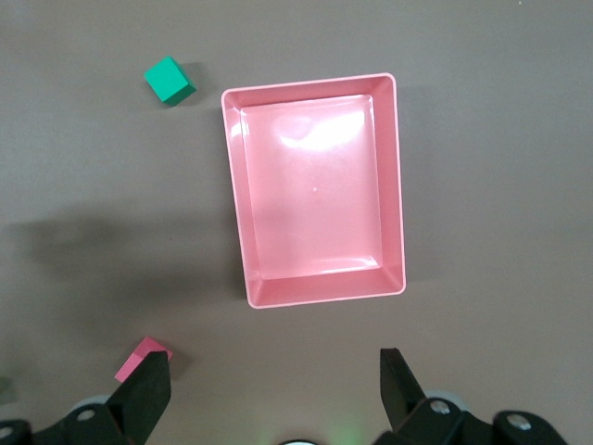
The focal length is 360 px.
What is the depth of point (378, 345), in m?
0.671
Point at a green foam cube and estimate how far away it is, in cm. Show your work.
Location: (170, 82)
Opposite edges: (155, 92), (184, 71)
Apparent size = √((184 − 155)² + (92 − 71)²) = 36 px
Real size ≈ 5.3 cm
Depth = focal length × real size ÷ apparent size = 360 × 5.3 ÷ 36 = 53.0 cm
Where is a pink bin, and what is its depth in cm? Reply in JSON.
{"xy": [313, 146], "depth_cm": 59.8}
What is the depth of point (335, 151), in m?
0.599
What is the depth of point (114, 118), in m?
0.586
